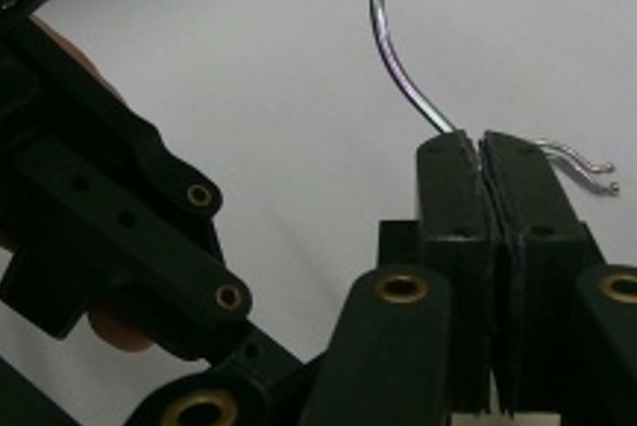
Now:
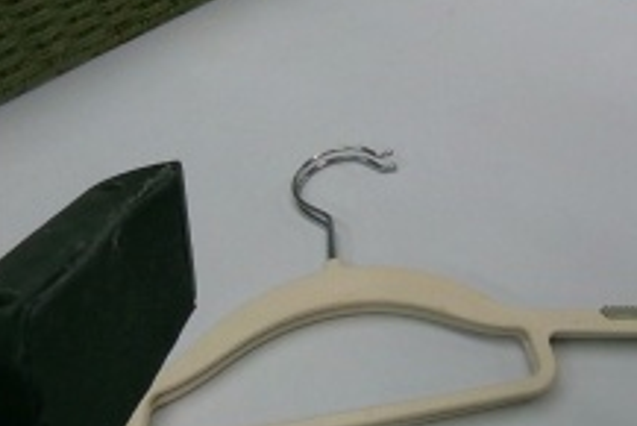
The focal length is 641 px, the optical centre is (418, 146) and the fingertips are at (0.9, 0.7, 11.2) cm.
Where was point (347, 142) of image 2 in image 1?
[553, 134]
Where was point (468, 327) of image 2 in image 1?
out of view
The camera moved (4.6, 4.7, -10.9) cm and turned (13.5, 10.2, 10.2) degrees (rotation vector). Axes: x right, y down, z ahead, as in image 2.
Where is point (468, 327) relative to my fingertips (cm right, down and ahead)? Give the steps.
Same point in image 1: out of view, so can't triangulate
Depth by eye ≈ 25.2 cm
Right of the camera = (x - centre x) · depth / focal length = (468 - 418) · 25.2 / 641 = 2.0 cm
Down from the camera = (y - centre y) · depth / focal length = (327 - 146) · 25.2 / 641 = 7.1 cm
Offset = (right, down, depth) - fingertips = (2.0, 7.1, 25.2) - (0.9, 0.7, 11.2) = (1.1, 6.4, 14.0) cm
Would closing now pinch that exact spot? no
